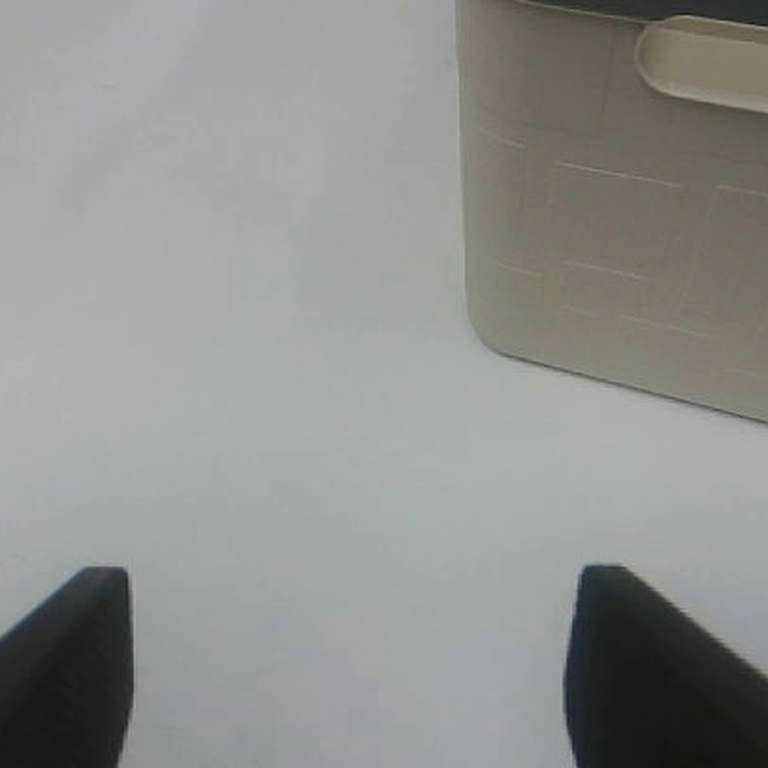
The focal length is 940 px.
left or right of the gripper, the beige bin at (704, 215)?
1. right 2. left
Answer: 1
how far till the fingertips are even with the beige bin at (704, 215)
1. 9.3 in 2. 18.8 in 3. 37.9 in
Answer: 1
